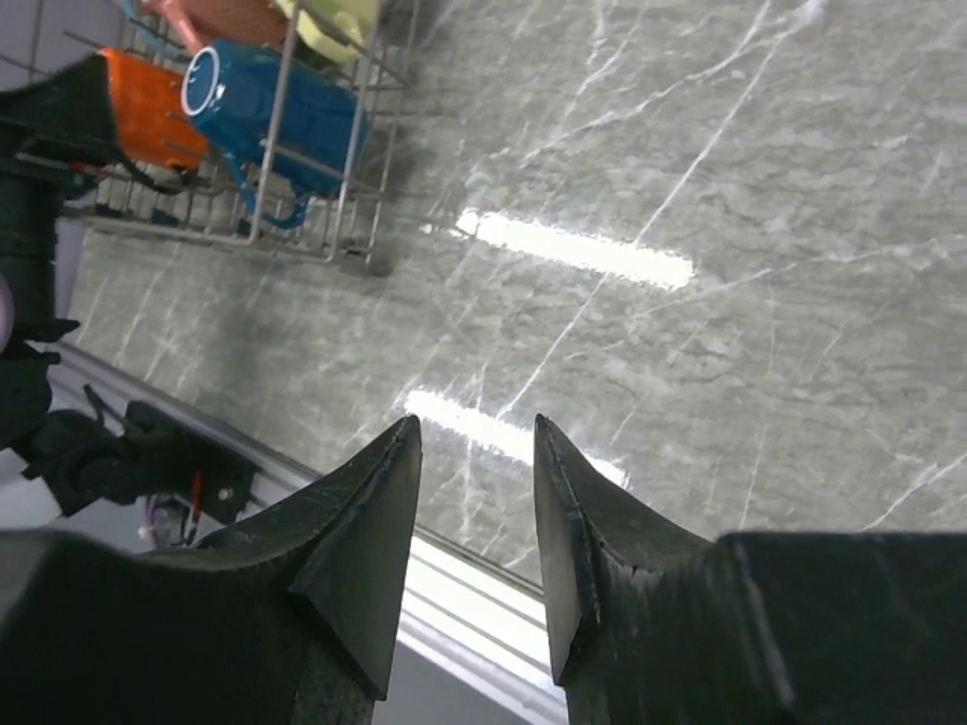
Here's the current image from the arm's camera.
To be level with the dark blue mug at (230, 76), the gripper must still advance 306 millimetres.
The left-right offset of the dark blue mug at (230, 76) with respect to the end effector is 170 millimetres to the left.
